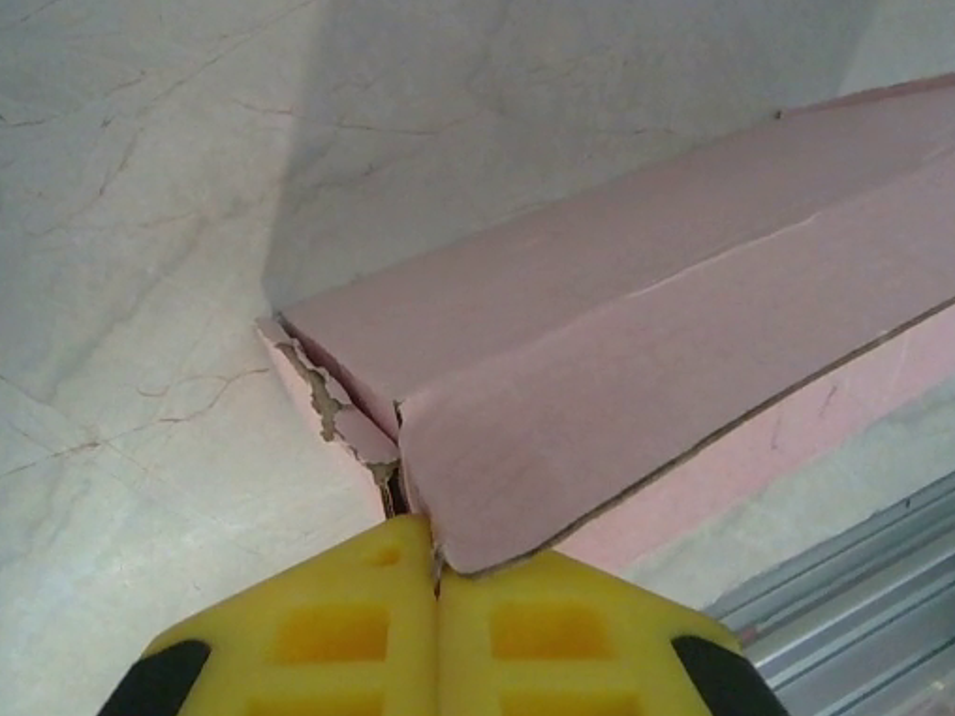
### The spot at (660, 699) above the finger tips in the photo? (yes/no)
No

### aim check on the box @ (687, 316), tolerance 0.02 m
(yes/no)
No

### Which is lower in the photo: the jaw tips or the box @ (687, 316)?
The jaw tips

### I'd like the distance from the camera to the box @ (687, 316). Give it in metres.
0.105 m

